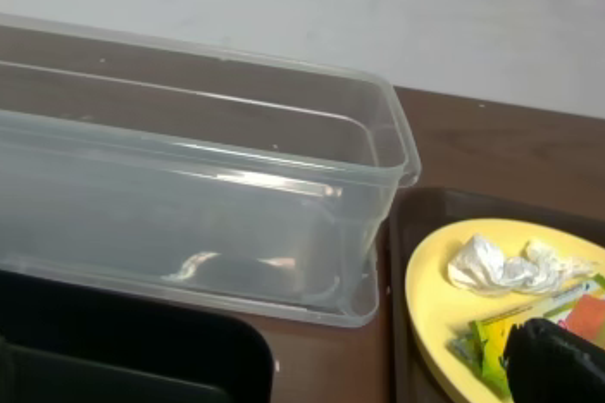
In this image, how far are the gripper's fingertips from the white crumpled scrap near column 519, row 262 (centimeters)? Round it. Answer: That's about 30 centimeters.
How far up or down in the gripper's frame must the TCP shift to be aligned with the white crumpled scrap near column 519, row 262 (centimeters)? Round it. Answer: The gripper should go 14 centimeters down.
